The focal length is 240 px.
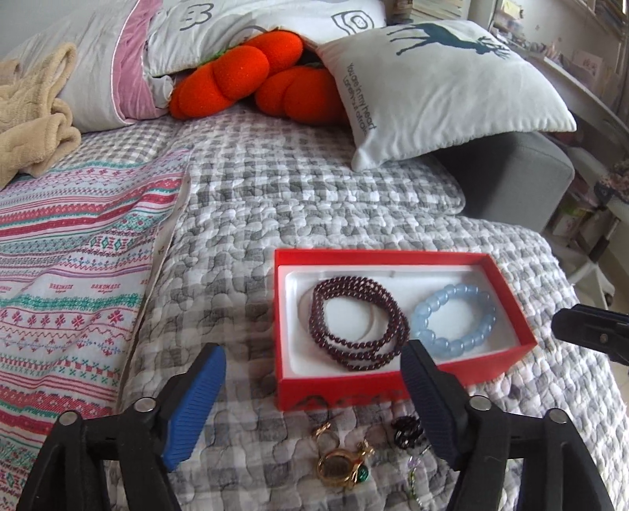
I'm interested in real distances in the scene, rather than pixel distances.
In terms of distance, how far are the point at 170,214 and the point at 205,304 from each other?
16.1 centimetres

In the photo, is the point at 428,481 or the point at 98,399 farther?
the point at 98,399

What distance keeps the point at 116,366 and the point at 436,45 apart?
2.039ft

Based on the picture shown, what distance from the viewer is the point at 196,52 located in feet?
1.777

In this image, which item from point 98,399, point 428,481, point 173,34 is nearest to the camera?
point 428,481

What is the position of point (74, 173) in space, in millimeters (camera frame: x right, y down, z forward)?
(-455, -172, 386)

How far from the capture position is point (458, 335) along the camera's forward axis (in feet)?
0.604

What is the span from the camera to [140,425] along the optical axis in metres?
0.058

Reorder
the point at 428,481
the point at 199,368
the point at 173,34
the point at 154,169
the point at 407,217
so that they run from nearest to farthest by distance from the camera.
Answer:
the point at 199,368, the point at 428,481, the point at 407,217, the point at 154,169, the point at 173,34

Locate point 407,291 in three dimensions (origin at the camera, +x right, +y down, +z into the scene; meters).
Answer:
(0.067, 0.020, 0.207)

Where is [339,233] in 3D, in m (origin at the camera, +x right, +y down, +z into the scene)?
(0.025, -0.033, 0.302)

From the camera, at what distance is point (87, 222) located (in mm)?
333

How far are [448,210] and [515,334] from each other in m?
0.272

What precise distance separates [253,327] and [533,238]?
1.373 ft

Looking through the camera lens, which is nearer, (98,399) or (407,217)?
(98,399)

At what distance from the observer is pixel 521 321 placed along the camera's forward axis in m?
0.175

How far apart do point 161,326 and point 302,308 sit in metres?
0.122

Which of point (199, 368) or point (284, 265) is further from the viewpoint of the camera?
point (284, 265)

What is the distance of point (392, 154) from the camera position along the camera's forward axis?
1.344 ft

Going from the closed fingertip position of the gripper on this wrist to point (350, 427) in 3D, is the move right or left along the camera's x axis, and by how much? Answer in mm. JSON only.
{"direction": "right", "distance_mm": 23}

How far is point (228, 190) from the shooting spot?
0.366 metres

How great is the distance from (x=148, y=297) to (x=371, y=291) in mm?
202

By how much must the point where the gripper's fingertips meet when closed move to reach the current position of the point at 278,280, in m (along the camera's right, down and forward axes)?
(-0.024, -0.024, 0.063)

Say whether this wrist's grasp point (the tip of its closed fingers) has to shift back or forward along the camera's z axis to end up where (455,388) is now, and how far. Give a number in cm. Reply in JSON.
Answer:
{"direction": "back", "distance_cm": 5.6}

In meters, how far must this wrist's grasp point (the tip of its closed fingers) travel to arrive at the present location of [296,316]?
0.050

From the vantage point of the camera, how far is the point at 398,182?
419 mm

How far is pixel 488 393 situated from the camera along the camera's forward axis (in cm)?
18.9
